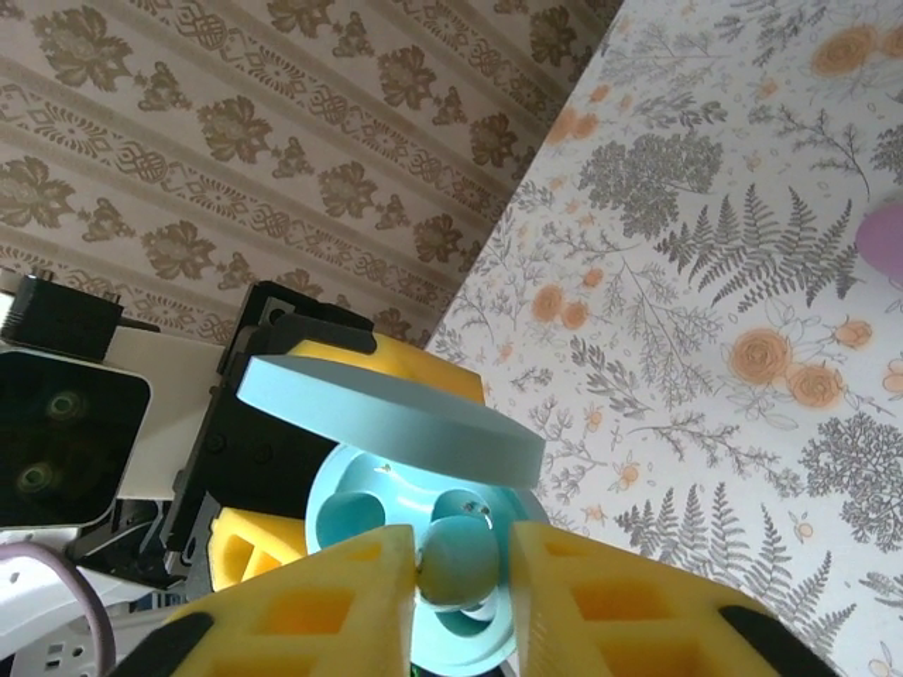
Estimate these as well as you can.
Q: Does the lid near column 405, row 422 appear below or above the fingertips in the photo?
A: The lid near column 405, row 422 appears above the fingertips in the photo.
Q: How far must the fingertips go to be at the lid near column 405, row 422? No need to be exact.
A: The fingertips are 3 cm from the lid near column 405, row 422.
